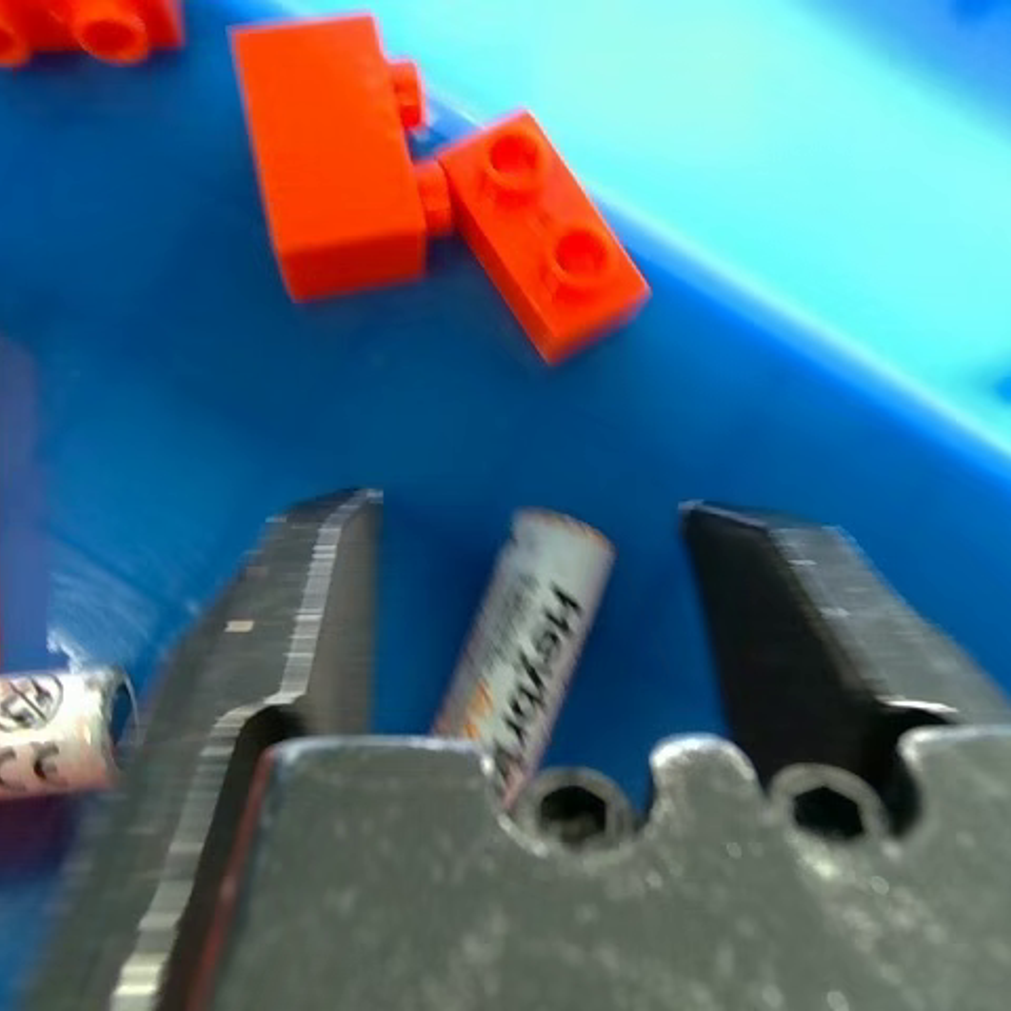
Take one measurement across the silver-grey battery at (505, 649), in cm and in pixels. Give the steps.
True span ≈ 1.4 cm
Endpoints: (469, 636), (572, 675)
Span in pixels = sqrt((572 - 469)^2 + (675 - 636)^2) = 110 px
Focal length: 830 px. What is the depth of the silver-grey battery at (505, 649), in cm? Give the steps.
Distance = focal length * true span / span in pixels = 830 * 1.4 / 110 = 10.6 cm
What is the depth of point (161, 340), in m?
0.111
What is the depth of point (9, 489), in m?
0.108
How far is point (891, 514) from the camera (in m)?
0.114
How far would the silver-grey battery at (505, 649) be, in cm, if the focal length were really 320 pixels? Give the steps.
Distance = focal length * true span / span in pixels = 320 * 1.4 / 110 = 4.1 cm
